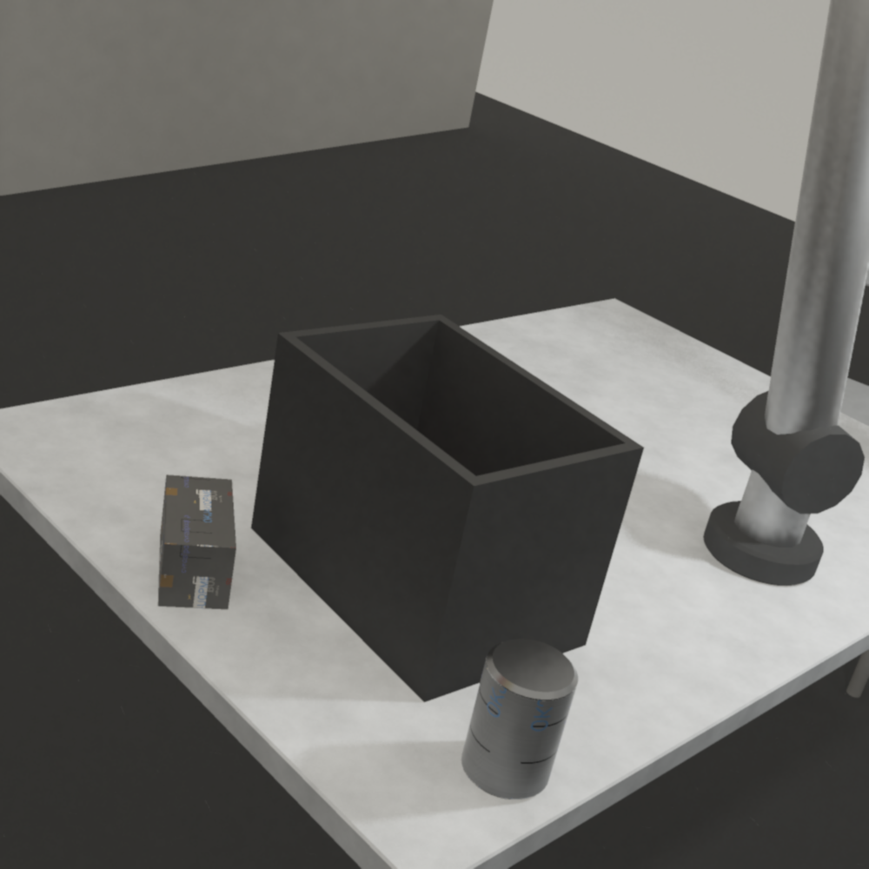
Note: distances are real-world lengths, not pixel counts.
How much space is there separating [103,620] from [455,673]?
4.233ft

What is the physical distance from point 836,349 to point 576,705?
1.500 feet

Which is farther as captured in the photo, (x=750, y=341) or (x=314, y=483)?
(x=750, y=341)

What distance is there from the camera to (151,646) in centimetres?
112.5

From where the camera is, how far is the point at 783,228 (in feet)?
18.298

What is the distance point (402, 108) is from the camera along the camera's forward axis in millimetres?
5691

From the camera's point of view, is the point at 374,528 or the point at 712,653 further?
the point at 712,653

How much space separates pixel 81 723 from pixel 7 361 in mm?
1329

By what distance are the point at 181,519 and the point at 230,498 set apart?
0.208 ft

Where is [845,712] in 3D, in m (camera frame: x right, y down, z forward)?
(0.790, 0.533, 2.399)

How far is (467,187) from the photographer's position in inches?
205.53

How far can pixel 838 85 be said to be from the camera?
3.763 ft

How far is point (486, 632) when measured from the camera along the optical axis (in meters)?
1.096

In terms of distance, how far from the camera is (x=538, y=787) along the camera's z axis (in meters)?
1.001

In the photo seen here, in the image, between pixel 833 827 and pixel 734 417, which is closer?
pixel 734 417

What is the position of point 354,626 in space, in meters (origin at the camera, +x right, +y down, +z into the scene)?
(-0.074, 0.178, 1.158)

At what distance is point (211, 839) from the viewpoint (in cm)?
182.3

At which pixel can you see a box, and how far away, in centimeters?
[196, 543], 111.7 centimeters
